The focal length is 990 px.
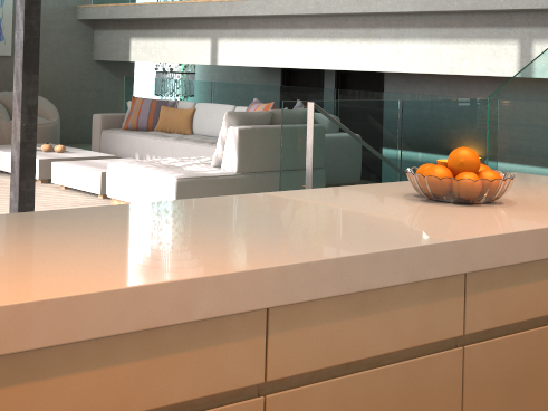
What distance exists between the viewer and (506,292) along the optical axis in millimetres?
2508

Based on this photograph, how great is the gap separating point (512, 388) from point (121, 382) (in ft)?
3.82

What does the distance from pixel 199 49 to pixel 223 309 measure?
34.1 ft

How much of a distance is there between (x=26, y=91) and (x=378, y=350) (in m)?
4.64

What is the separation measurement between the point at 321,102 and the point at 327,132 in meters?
0.25

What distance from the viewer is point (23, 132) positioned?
6.38m

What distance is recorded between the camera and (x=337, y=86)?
1264cm

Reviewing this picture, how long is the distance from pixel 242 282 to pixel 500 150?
4280 millimetres

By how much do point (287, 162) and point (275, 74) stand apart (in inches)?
235

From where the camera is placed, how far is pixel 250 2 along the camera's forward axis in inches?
425

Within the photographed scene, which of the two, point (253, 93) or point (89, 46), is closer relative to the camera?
point (253, 93)

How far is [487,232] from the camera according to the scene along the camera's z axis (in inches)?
96.2

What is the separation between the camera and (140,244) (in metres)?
2.13

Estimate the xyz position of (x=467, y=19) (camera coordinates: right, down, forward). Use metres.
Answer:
(1.77, -1.69, 8.98)

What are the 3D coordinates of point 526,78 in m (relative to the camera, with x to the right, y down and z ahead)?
(1.53, -0.77, 6.03)

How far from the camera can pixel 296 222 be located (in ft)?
8.13

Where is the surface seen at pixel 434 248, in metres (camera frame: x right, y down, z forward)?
(0.36, 0.09, 2.28)

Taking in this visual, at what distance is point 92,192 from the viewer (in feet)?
29.1

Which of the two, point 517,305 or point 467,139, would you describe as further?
point 467,139

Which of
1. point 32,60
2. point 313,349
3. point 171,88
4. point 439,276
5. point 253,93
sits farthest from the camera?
point 171,88

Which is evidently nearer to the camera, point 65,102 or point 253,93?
point 253,93

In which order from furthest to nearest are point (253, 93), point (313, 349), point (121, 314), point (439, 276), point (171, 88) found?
point (171, 88) > point (253, 93) > point (439, 276) > point (313, 349) > point (121, 314)

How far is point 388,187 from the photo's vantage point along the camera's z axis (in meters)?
3.23
